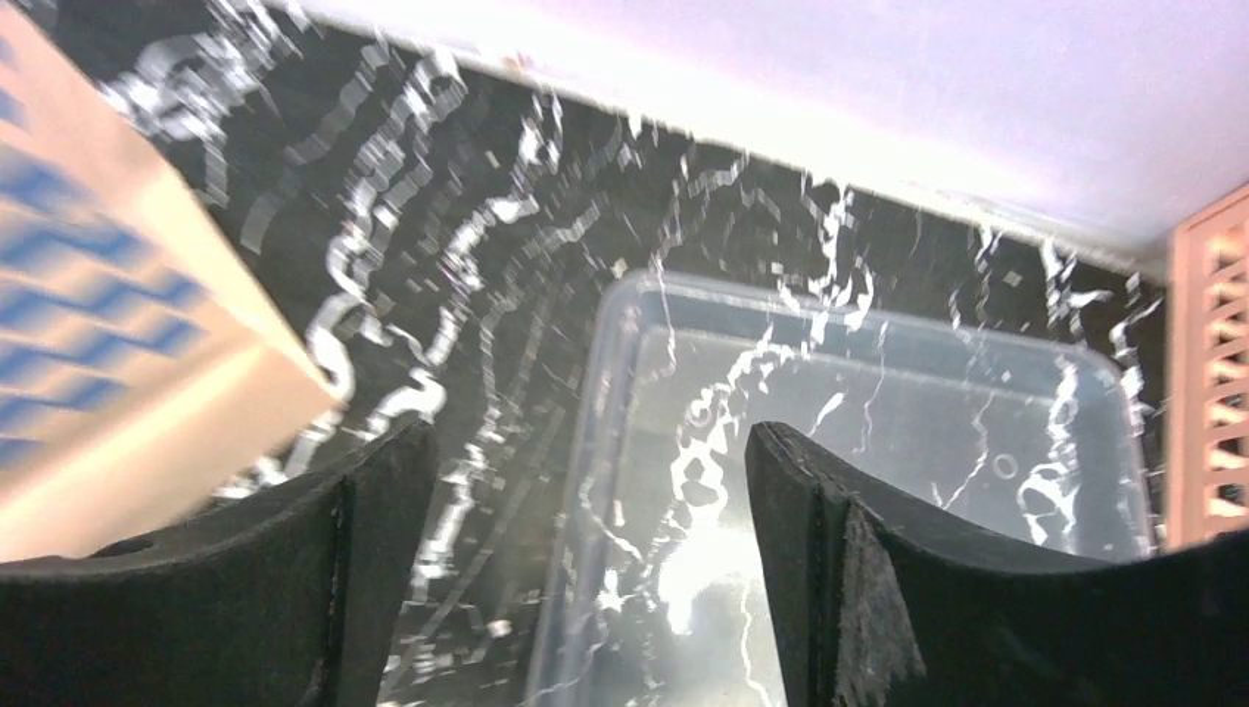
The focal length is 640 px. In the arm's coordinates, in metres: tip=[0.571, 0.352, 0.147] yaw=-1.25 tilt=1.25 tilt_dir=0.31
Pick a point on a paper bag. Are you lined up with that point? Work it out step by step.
Paper bag: pixel (162, 382)
Going straight down, the gripper lands at: (584, 510)
Offset right in the picture ≈ -0.120 m
Offset up in the picture ≈ 0.022 m
Picture right, in the arm's axes = (cos(yaw), sin(yaw)) = (cos(-1.25), sin(-1.25)) = (0.315, -0.949)
Picture up, in the arm's axes = (-sin(yaw), cos(yaw)) = (0.949, 0.315)
Move = offset right * picture right + offset up * picture up = -0.120 * (0.315, -0.949) + 0.022 * (0.949, 0.315) = (-0.017, 0.121) m
Goal = tip + move = (0.571, 0.352) + (-0.017, 0.121) = (0.554, 0.473) m
Distance to move = sqrt((-0.017)^2 + 0.121^2) = 0.122 m
Lined up (within 0.02 m)? 0.122 >= 0.02, so no
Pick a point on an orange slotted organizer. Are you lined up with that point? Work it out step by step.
Orange slotted organizer: pixel (1208, 389)
Going straight down, the gripper lands at: (584, 510)
Offset right in the picture ≈ 0.287 m
Offset up in the picture ≈ 0.052 m
Picture right, in the arm's axes = (cos(yaw), sin(yaw)) = (cos(-1.25), sin(-1.25)) = (0.315, -0.949)
Picture up, in the arm's axes = (-sin(yaw), cos(yaw)) = (0.949, 0.315)
Move = offset right * picture right + offset up * picture up = 0.287 * (0.315, -0.949) + 0.052 * (0.949, 0.315) = (0.140, -0.256) m
Goal = tip + move = (0.571, 0.352) + (0.140, -0.256) = (0.711, 0.096) m
Distance to move = sqrt(0.140^2 + (-0.256)^2) = 0.292 m
Lined up (within 0.02 m)? 0.292 >= 0.02, so no
